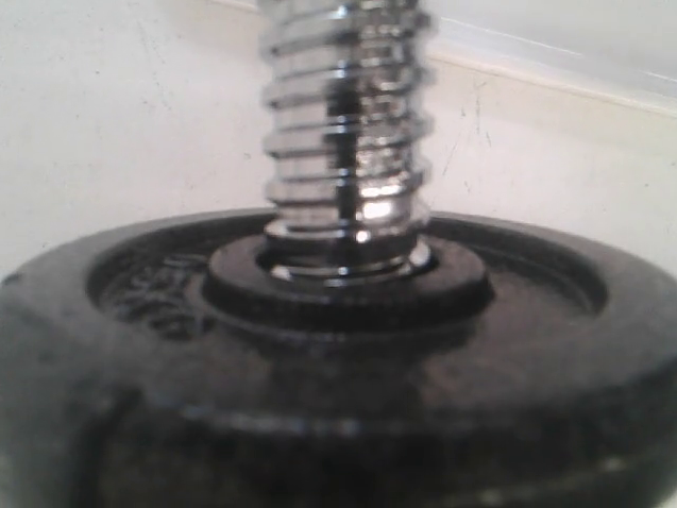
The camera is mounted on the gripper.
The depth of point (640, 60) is 0.182 m.
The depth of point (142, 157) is 0.153 m.
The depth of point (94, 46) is 0.145 m.
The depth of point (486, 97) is 0.175 m.
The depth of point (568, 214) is 0.184 m.
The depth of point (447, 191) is 0.178 m.
